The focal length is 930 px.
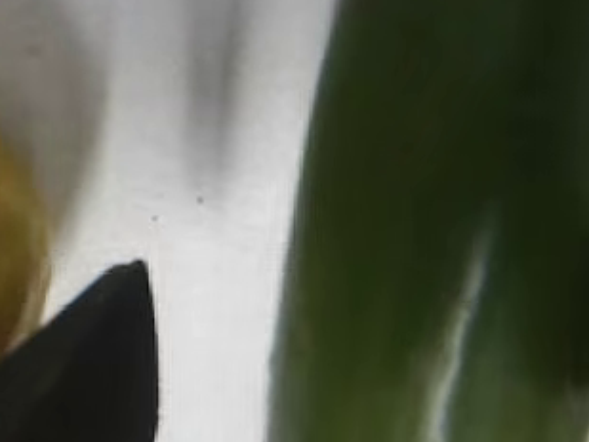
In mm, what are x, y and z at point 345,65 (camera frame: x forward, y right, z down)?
(120, 7, -20)

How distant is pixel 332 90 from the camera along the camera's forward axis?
124mm

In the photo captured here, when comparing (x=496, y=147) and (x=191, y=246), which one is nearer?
(x=496, y=147)

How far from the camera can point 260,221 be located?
0.158 metres

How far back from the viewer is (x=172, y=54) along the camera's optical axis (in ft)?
0.481

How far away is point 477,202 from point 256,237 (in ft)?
0.184

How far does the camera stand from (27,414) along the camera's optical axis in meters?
0.085

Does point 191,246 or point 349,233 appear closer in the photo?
point 349,233

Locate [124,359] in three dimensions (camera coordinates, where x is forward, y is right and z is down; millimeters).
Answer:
(107, -18, 15)

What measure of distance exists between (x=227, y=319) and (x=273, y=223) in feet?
0.068

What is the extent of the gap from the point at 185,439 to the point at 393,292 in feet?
0.249

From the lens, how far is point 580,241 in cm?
11.3

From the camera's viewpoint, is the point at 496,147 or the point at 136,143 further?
the point at 136,143

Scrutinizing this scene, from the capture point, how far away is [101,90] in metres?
0.151

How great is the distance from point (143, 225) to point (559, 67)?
0.081m

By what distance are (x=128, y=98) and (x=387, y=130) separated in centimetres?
5.3

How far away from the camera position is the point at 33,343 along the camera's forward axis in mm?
97

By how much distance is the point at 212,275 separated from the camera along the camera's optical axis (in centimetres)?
16.4

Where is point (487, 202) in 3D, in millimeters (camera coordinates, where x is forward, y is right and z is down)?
(111, 23, -2)

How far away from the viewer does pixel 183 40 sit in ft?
0.477

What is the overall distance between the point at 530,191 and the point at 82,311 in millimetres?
52
